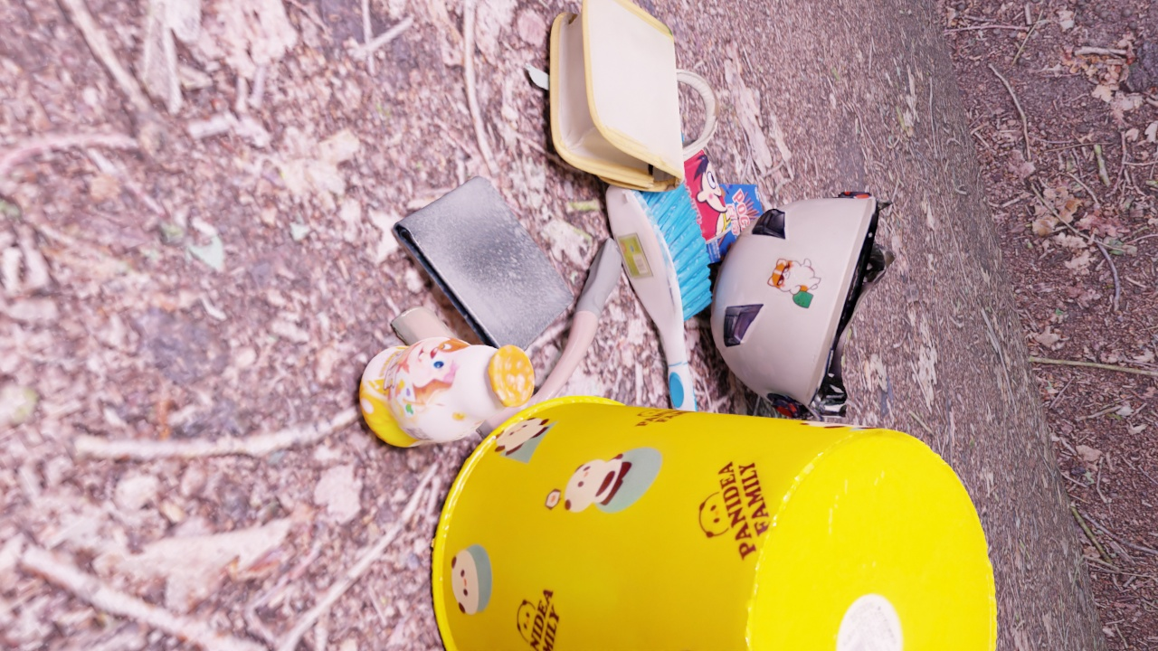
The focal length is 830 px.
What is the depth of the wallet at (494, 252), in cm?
58.5
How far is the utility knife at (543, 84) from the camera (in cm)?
77.7
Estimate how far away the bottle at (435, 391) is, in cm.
49.1
